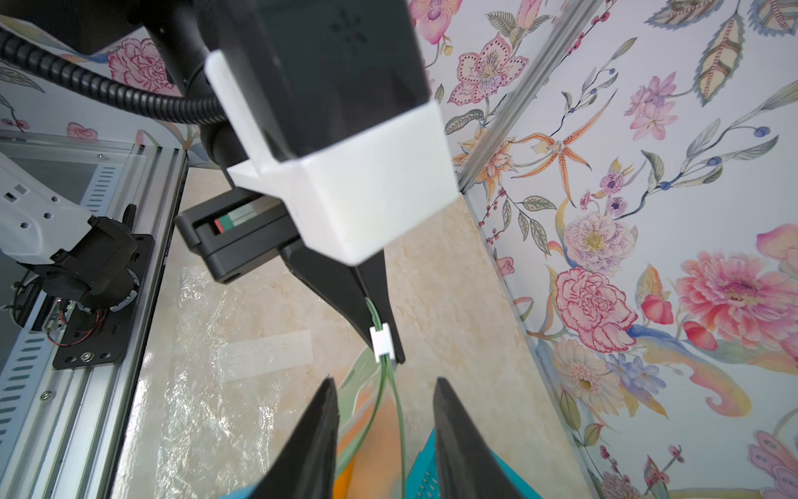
(1) Where's the teal basket at (422,480) relative to you, gripper frame, all three ways? A rough figure will do.
Solution: right by 2 inches / down by 12 inches / forward by 5 inches
